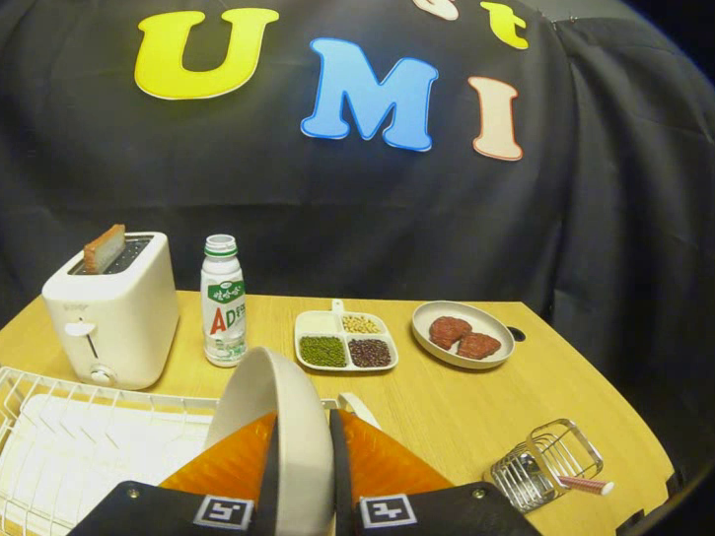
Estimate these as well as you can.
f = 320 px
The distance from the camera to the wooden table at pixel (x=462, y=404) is 40.1 centimeters.
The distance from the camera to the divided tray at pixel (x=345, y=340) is 50.0 centimeters.
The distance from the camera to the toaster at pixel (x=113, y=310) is 24.7 centimeters.
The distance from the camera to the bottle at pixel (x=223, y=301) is 34.1 centimeters.
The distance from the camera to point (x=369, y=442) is 10.4 centimeters.
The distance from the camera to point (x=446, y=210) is 82.7 centimeters.
